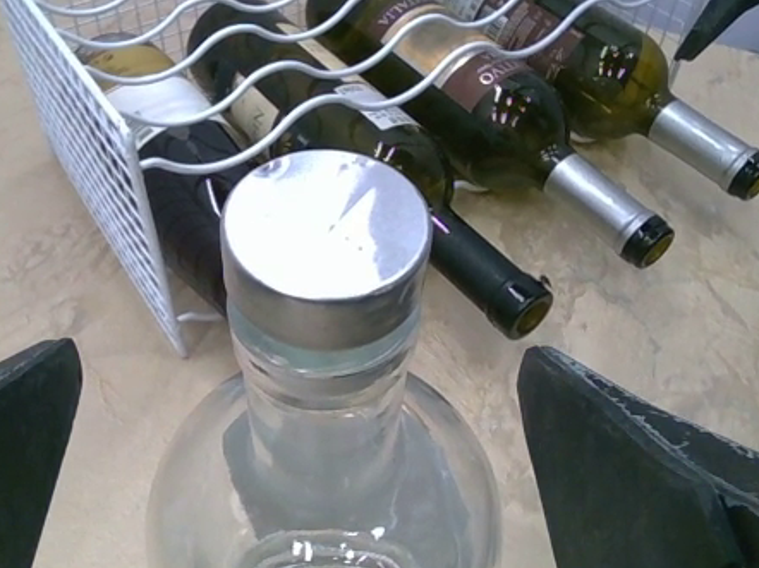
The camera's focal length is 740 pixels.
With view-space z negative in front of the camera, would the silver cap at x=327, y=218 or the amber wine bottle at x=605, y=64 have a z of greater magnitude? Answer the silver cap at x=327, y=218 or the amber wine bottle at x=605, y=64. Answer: the amber wine bottle
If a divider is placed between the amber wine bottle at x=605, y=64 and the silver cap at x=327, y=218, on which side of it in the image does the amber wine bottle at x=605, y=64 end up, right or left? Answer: right
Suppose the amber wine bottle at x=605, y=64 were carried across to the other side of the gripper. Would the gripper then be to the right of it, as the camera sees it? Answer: yes
